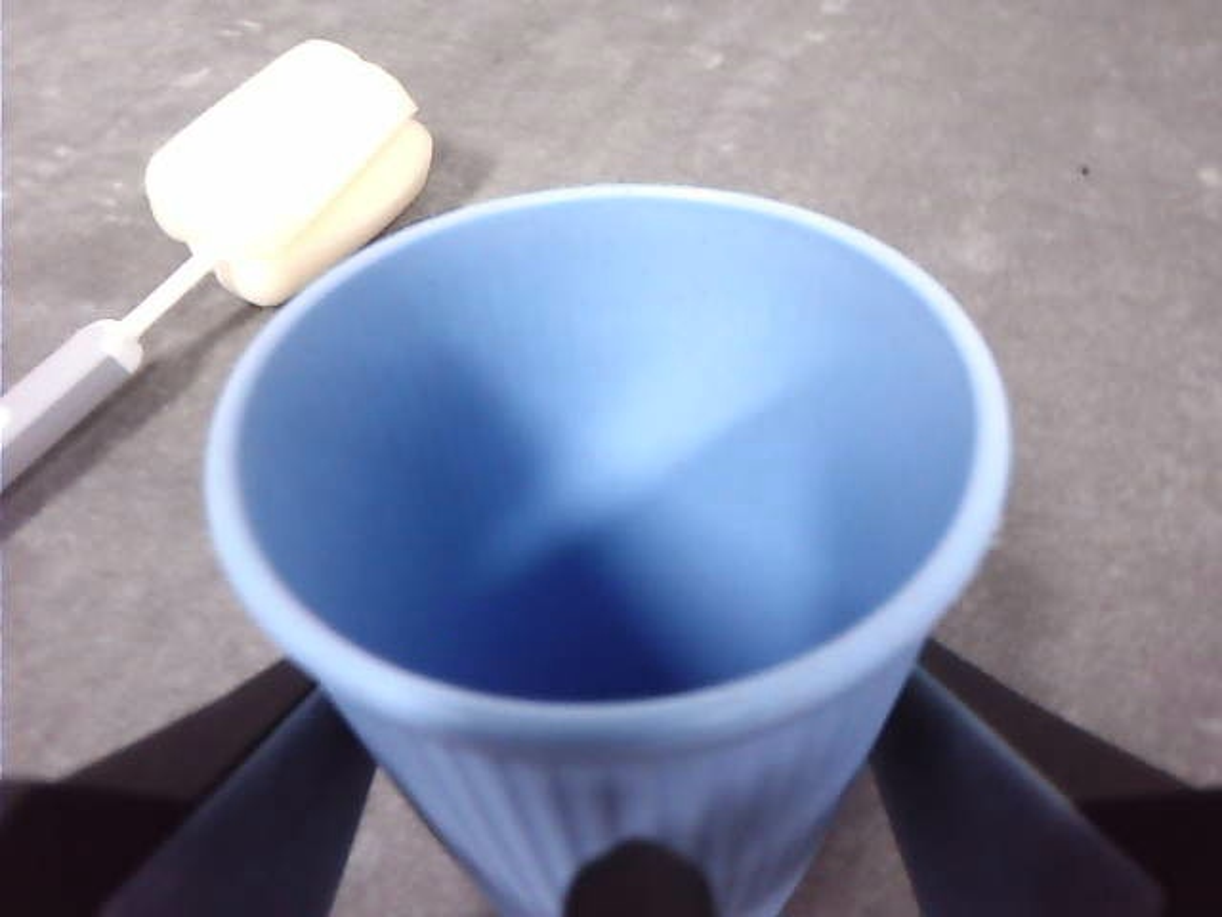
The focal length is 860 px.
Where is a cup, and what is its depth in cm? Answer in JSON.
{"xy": [608, 486], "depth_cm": 13.4}
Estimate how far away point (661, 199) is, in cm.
10.8
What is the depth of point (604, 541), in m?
0.138
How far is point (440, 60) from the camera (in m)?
0.362
